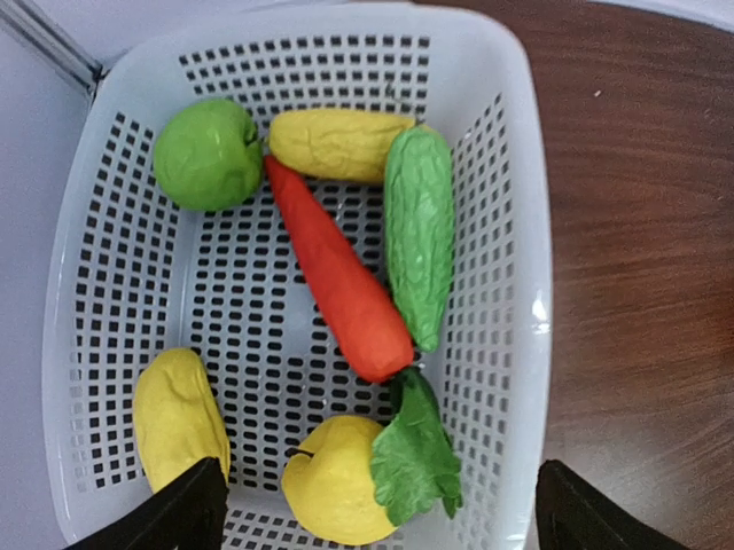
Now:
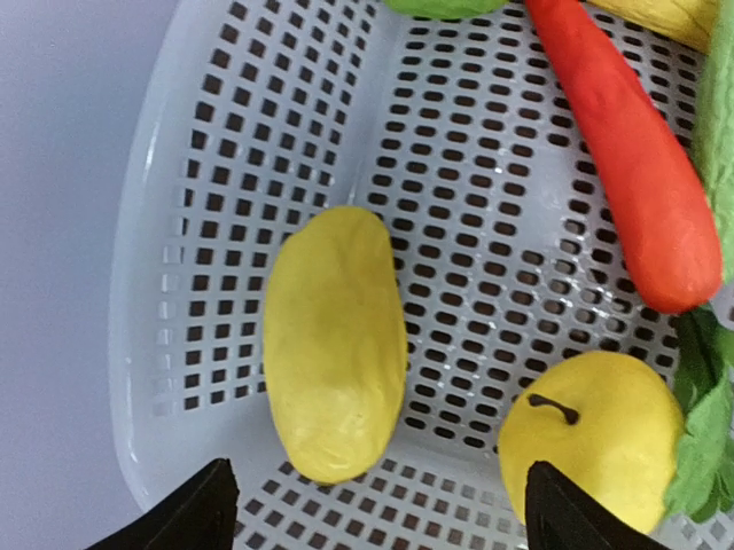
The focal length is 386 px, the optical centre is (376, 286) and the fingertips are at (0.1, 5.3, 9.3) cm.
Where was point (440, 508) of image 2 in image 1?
[272, 535]
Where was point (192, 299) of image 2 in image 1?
[90, 417]
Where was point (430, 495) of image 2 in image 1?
[265, 529]
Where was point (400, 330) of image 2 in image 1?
[217, 424]
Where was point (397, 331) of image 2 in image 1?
[214, 425]
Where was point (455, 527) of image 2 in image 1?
[281, 546]
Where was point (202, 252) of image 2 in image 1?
[91, 388]
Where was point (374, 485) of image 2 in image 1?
[227, 526]
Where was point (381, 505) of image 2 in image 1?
[230, 538]
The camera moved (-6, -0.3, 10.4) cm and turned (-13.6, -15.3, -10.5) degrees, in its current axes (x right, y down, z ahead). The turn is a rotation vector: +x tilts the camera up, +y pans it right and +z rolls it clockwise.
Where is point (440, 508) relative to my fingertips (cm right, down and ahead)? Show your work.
Match in image 1: (272, 535)
Lens distortion: too large to triangulate
Depth ~ 15.6 cm
Right of the camera ~ 3.0 cm
Down from the camera ~ 10.2 cm
Offset = (right, down, depth) - fingertips = (3.0, 10.2, 15.6) - (0.1, 5.3, 9.3) = (2.9, 4.9, 6.3) cm
If I closed now, would that point be between the fingertips? no
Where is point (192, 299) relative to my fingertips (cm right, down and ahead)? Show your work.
Match in image 1: (90, 417)
Lens distortion: too large to triangulate
Depth ~ 14.3 cm
Right of the camera ~ -7.4 cm
Down from the camera ~ 0.5 cm
Offset = (right, down, depth) - fingertips = (-7.4, 0.5, 14.3) - (0.1, 5.3, 9.3) = (-7.5, -4.8, 5.0) cm
If I closed now, would that point be between the fingertips? no
